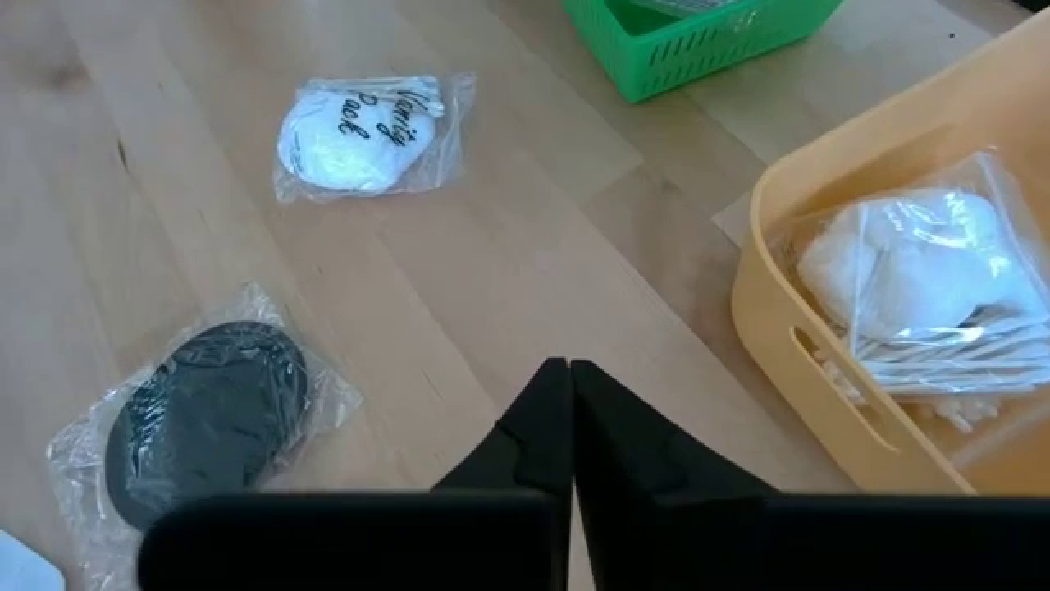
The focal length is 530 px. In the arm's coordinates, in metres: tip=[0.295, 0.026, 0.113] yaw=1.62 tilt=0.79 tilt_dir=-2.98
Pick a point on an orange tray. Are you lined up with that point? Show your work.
Orange tray: pixel (788, 330)
Spot straight below the gripper: (580, 463)
Error right in the image ≈ 0.074 m
Error up in the image ≈ 0.036 m
Image right, in the arm's axes = (cos(yaw), sin(yaw)) = (cos(1.62), sin(1.62)) = (-0.049, 0.999)
Image up, in the arm's axes = (-sin(yaw), cos(yaw)) = (-0.999, -0.049)
Move = error right · image right + error up · image up = 0.074 · (-0.049, 0.999) + 0.036 · (-0.999, -0.049) = (-0.040, 0.072) m
New position = tip + move = (0.295, 0.026) + (-0.040, 0.072) = (0.255, 0.098) m
Length of the move = √((-0.040)² + 0.072²) = 0.082 m
Lined up (within 0.02 m)? 0.082 ≥ 0.02, so no
